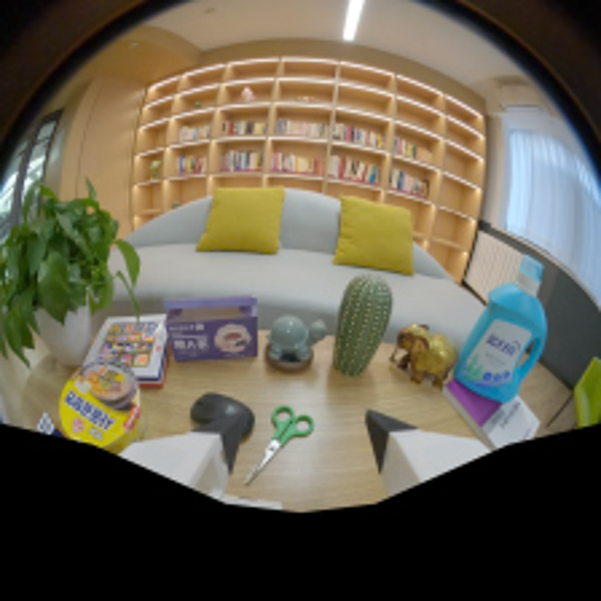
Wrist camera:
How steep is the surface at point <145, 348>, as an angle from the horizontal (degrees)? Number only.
1
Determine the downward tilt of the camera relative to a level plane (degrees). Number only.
30
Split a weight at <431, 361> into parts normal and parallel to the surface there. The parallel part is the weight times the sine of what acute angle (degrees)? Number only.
81
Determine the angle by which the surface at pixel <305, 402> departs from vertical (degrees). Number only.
90
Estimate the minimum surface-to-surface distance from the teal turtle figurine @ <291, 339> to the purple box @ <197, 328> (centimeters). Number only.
3
